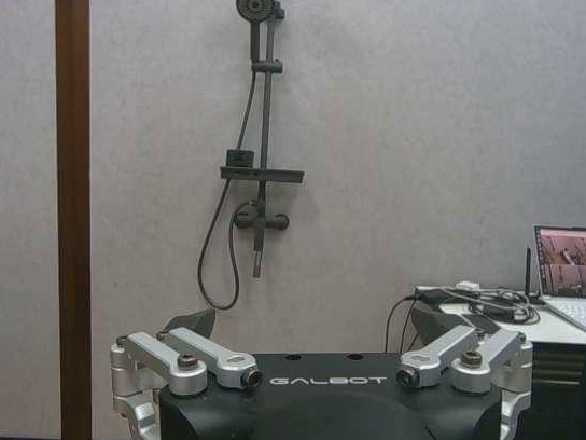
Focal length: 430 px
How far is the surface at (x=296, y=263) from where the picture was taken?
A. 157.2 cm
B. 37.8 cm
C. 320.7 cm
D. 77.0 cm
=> A.
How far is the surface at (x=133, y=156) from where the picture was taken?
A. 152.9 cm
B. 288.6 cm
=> A.
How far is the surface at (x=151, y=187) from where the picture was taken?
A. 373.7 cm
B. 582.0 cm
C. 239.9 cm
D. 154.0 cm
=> D.
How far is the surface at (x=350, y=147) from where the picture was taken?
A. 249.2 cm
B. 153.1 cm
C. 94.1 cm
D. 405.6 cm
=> B.
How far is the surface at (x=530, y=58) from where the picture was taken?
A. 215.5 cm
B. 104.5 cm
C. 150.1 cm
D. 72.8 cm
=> C.
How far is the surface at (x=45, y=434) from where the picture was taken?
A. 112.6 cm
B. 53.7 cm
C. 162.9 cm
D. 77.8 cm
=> C.
